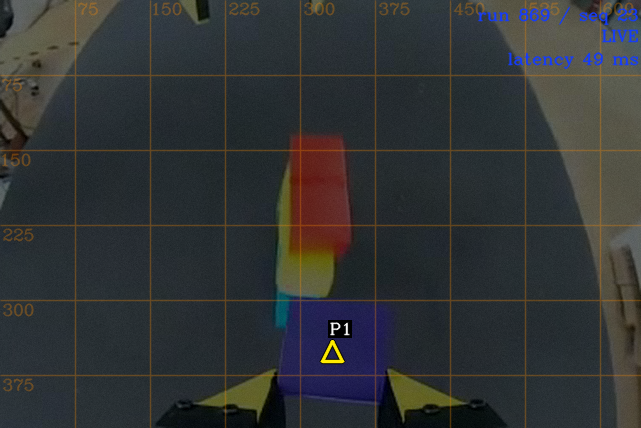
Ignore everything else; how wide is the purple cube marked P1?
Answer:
1.2 inches.
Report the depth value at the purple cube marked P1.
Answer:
3.8 inches.
